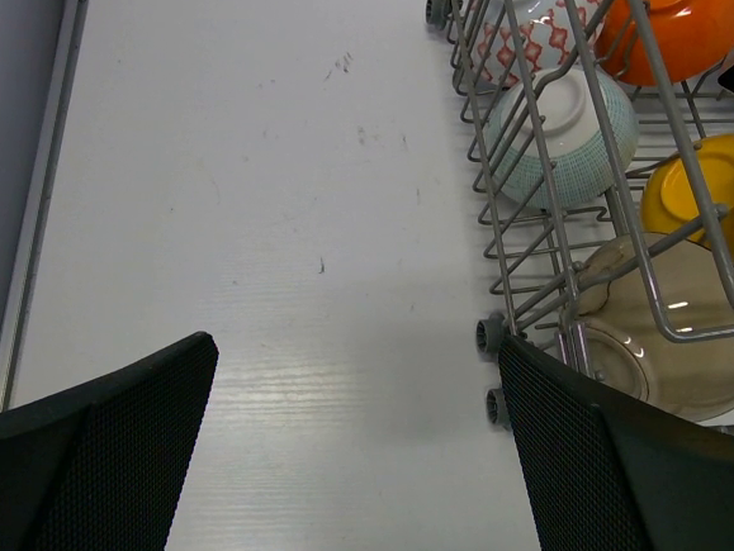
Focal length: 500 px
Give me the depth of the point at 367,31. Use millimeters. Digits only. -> 499
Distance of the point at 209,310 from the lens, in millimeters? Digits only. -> 385
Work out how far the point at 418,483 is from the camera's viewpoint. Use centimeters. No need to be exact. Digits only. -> 35
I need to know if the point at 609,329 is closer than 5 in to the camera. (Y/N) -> N
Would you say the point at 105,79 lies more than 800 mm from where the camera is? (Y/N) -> N
